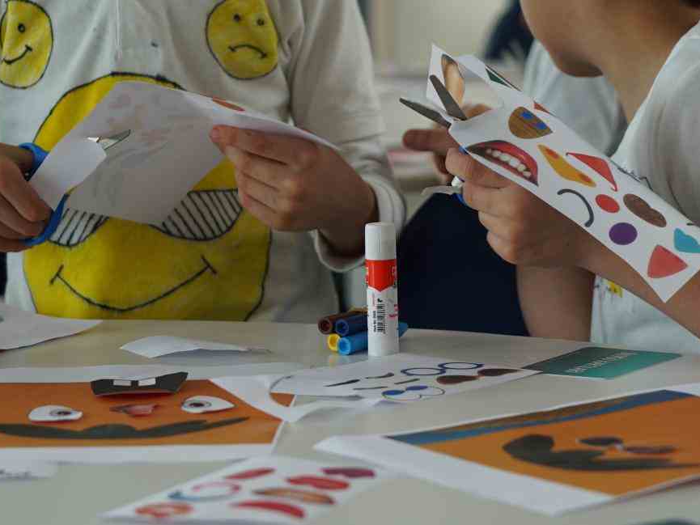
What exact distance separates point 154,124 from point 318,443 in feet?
1.56

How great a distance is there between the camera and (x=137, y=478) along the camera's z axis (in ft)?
2.07

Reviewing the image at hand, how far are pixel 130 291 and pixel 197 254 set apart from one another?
0.31 feet

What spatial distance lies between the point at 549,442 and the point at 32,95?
2.90 ft

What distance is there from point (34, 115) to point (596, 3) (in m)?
0.69

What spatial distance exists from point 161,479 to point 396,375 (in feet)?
0.92

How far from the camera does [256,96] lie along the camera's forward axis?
1.33 meters

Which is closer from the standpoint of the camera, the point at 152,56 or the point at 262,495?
the point at 262,495

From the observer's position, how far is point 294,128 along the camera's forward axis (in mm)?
1016

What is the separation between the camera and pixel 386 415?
2.45 ft

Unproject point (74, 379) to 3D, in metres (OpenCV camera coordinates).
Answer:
(-0.23, 0.10, 0.88)

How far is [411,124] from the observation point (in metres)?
2.69

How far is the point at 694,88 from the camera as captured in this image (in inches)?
37.7

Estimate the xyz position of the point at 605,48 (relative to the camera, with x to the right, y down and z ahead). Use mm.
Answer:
(287, -241, 1168)

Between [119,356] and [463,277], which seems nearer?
[119,356]

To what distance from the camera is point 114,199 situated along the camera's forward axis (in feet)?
3.91

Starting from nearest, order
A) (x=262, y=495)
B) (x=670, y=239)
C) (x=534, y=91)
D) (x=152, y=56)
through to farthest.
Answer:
(x=262, y=495), (x=670, y=239), (x=152, y=56), (x=534, y=91)

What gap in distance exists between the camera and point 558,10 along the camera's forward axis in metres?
1.19

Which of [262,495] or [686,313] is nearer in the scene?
[262,495]

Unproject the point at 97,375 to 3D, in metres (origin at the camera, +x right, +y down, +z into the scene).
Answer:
(-0.22, 0.10, 0.90)

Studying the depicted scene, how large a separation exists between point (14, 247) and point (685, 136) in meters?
0.70

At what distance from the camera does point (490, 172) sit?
92cm

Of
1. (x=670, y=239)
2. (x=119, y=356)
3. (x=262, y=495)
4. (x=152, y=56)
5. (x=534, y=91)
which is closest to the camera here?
(x=262, y=495)
